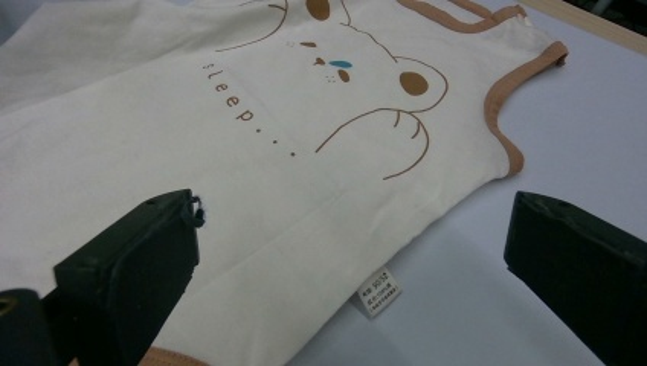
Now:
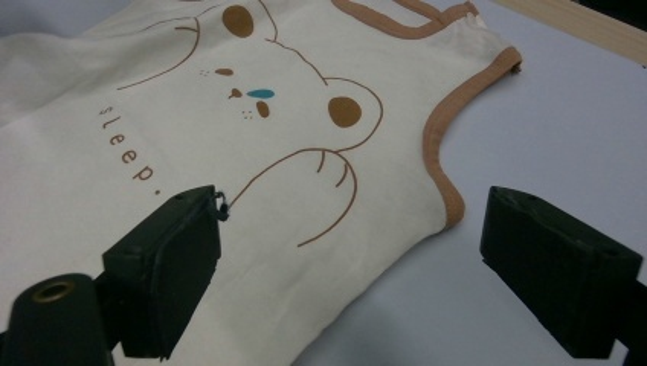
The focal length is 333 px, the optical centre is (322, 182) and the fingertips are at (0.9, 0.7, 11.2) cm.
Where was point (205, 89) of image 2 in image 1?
[292, 56]
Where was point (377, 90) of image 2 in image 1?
[441, 69]
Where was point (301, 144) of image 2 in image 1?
[378, 104]
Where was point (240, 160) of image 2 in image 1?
[328, 112]
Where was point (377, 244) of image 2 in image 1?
[451, 182]
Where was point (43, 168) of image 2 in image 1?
[160, 106]
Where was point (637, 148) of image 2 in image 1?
out of view
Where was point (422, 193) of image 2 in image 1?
[488, 146]
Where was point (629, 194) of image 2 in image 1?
out of view
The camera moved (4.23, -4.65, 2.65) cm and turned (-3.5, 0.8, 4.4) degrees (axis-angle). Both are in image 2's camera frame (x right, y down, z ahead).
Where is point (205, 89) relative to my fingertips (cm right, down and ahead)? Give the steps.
Match in image 1: (292, 56)
Lens distortion: small
Corrected for the turn = (292, 56) rotated by (3.5, -0.8, -4.4) degrees = (276, 35)
Shift in x = 276 − 205 = 71 px
Pixels from centre = 276 − 322 = -46 px
Depth = (focal length × move right − pixels from centre × move ahead) ÷ shift = (333 × 4.23 − (-46) × 2.65) ÷ 71 = (1408.59 − (-121.9)) ÷ 71 = 1530.49 ÷ 71 = 21.6 cm
Right of the camera = (x − centre x) × depth ÷ focal length = (205 − 322) × 21.6 ÷ 333 = -7.6 cm
Down from the camera = (y − centre y) × depth ÷ focal length = (89 − 182) × 21.6 ÷ 333 = -6.0 cm
Offset = (right, down, depth) − fingertips = (-7.6, -6.0, 21.6) − (0.9, 0.7, 11.2) = (-8.5, -6.7, 10.4) cm
Between the fingers? no
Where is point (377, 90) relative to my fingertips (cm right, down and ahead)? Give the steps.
Match in image 1: (441, 69)
Lens distortion: small
Corrected for the turn = (441, 69) rotated by (3.5, -0.8, -4.4) degrees = (429, 38)
Shift in x = 429 − 377 = 52 px
Pixels from centre = 429 − 322 = 107 px
Depth = (focal length × move right − pixels from centre × move ahead) ÷ shift = (333 × 4.23 − 107 × 2.65) ÷ 52 = (1408.59 − 283.55) ÷ 52 = 1125.04 ÷ 52 = 21.6 cm
Right of the camera = (x − centre x) × depth ÷ focal length = (377 − 322) × 21.6 ÷ 333 = 3.6 cm
Down from the camera = (y − centre y) × depth ÷ focal length = (90 − 182) × 21.6 ÷ 333 = -6.0 cm
Offset = (right, down, depth) − fingertips = (3.6, -6.0, 21.6) − (0.9, 0.7, 11.2) = (2.7, -6.7, 10.4) cm
Between the fingers? no
